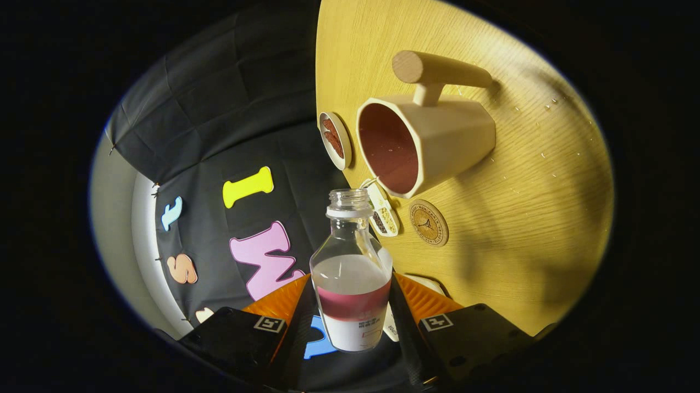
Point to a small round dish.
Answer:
(334, 140)

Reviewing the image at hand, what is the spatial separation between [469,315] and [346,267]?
8.3 centimetres

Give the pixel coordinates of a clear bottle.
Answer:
(352,273)

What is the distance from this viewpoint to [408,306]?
3.36 inches

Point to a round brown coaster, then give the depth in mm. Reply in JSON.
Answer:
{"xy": [429, 222], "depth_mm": 280}

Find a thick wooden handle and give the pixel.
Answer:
[433,72]

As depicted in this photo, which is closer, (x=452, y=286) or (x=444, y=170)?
(x=444, y=170)

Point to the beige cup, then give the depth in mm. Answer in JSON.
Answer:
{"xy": [433, 141], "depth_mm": 85}

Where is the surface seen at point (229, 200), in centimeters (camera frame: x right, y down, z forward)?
(-59.0, 1.3, 73.7)

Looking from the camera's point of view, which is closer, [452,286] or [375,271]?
[375,271]

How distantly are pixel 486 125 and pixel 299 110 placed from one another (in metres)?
1.014

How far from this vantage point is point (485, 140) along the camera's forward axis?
10.9 centimetres

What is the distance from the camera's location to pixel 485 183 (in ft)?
0.517

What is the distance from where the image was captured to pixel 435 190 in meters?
0.250

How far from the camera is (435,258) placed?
0.997 feet

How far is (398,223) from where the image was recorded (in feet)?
1.278

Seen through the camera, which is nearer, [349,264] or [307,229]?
[349,264]

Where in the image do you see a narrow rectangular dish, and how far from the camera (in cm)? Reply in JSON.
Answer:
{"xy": [382, 209], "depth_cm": 42.4}

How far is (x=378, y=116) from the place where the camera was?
0.127 metres

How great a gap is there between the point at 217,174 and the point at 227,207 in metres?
0.271

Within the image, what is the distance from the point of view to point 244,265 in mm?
609

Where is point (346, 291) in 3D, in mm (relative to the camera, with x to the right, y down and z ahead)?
(-3, 69, 100)

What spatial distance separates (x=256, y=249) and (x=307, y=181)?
1.319 ft
